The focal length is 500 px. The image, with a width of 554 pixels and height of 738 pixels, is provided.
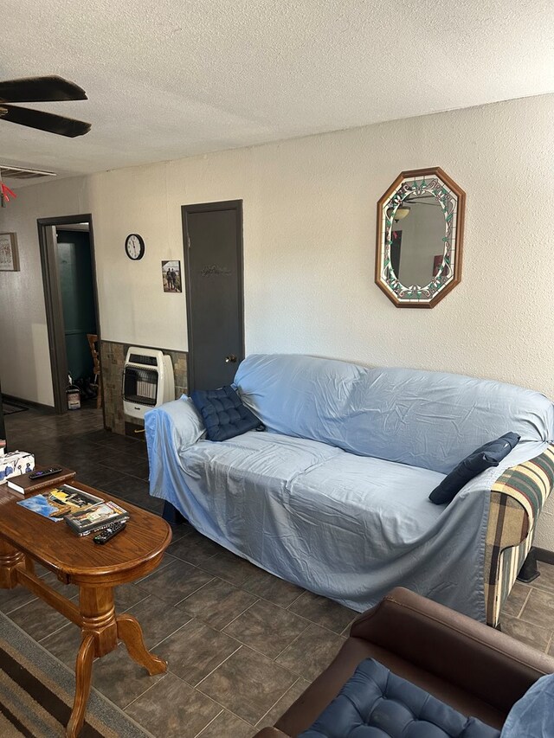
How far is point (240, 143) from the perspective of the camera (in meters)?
3.56

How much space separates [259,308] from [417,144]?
1.56 metres

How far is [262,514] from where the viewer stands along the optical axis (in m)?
2.68

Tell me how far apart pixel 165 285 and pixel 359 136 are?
2.06 metres

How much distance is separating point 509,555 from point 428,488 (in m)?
0.50

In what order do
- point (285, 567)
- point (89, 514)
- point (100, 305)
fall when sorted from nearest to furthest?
point (89, 514), point (285, 567), point (100, 305)

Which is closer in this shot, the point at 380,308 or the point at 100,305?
the point at 380,308

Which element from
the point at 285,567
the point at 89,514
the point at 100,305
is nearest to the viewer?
the point at 89,514

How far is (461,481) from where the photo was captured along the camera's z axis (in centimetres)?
218

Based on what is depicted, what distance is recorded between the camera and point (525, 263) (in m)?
2.73

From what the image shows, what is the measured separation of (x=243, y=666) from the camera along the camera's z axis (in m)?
2.07

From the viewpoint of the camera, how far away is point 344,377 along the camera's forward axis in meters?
3.23

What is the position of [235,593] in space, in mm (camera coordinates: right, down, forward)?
(-212, 1137, 2551)

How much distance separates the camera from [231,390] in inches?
140

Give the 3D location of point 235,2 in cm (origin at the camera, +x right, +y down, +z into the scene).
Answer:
(-14, -120, 165)

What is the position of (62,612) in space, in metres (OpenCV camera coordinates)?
(-0.85, 0.96, 1.99)

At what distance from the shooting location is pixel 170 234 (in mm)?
4258

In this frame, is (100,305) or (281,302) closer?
(281,302)

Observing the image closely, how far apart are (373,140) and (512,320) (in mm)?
1381

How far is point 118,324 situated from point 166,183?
4.77 ft

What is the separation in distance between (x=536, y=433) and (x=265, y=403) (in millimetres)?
1672

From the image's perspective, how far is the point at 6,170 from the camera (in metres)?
4.33

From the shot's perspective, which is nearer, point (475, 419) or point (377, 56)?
point (377, 56)
